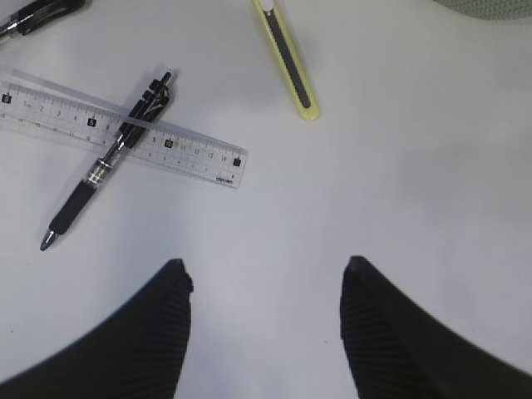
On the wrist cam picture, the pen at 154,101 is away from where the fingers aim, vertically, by 0.9 cm up.
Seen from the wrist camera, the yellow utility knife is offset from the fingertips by 1.9 cm right.
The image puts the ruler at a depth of 26.0 cm.
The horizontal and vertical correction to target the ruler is 14.2 cm left and 0.7 cm up.
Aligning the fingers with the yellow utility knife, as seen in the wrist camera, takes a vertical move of 3.9 cm up.
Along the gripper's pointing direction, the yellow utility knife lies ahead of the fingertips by 20.1 cm.
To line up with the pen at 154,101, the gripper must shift left.
